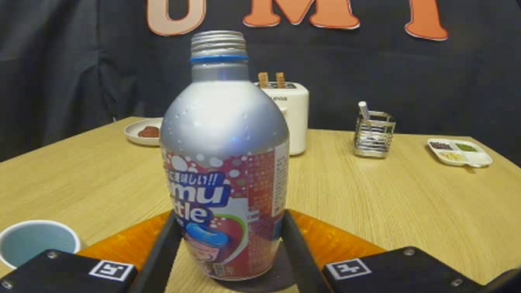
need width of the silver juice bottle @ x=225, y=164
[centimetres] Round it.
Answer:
6 centimetres, roughly.
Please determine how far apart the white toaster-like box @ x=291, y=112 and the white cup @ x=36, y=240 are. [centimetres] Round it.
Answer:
About 48 centimetres.
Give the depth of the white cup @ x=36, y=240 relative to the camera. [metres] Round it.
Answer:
The white cup @ x=36, y=240 sits about 0.15 metres away.
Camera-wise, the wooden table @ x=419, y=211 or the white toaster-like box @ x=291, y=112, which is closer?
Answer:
The nearer one is the wooden table.
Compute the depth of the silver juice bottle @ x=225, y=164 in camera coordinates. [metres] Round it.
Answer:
Roughly 0.10 metres from the viewpoint.
